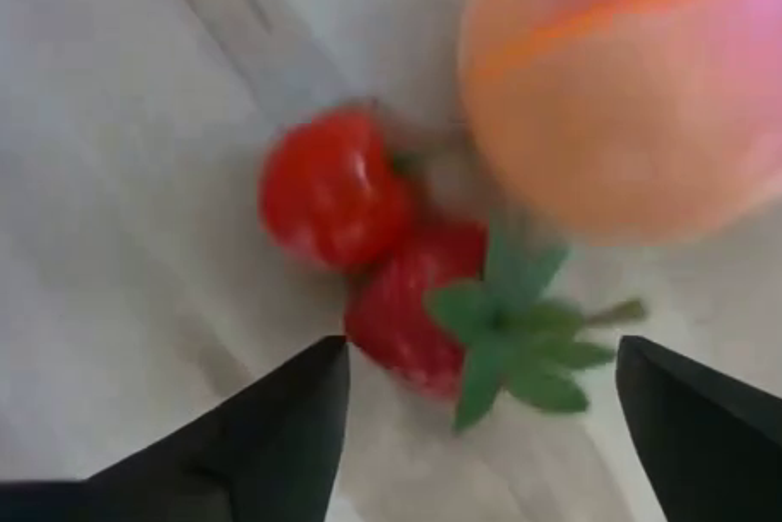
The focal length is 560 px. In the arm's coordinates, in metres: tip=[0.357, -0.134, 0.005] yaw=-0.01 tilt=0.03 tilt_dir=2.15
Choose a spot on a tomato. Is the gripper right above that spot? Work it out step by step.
Tomato: at (336, 199)
Spot straight below the gripper: (499, 360)
Gap right in the image ≈ -0.027 m
Gap up in the image ≈ 0.034 m
Image right, in the arm's axes = (cos(yaw), sin(yaw)) = (cos(-0.01), sin(-0.01)) = (1.000, -0.010)
Image up, in the arm's axes = (-sin(yaw), cos(yaw)) = (0.010, 1.000)
Move = gap right × image right + gap up × image up = -0.027 × (1.000, -0.010) + 0.034 × (0.010, 1.000) = (-0.027, 0.034) m
New position = tip + move = (0.357, -0.134) + (-0.027, 0.034) = (0.330, -0.100) m
Length of the move = √((-0.027)² + 0.034²) = 0.043 m
Lined up (within 0.02 m)? 0.043 ≥ 0.02, so no
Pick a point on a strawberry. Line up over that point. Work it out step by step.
Strawberry: at (454, 320)
Spot straight below the gripper: (499, 360)
Gap right in the image ≈ -0.008 m
Gap up in the image ≈ 0.012 m
Image right, in the arm's axes = (cos(yaw), sin(yaw)) = (cos(-0.01), sin(-0.01)) = (1.000, -0.010)
Image up, in the arm's axes = (-sin(yaw), cos(yaw)) = (0.010, 1.000)
Move = gap right × image right + gap up × image up = -0.008 × (1.000, -0.010) + 0.012 × (0.010, 1.000) = (-0.008, 0.012) m
New position = tip + move = (0.357, -0.134) + (-0.008, 0.012) = (0.349, -0.122) m
Length of the move = √((-0.008)² + 0.012²) = 0.014 m
Lined up to begin with (within 0.02 m)? 0.014 < 0.02, so yes
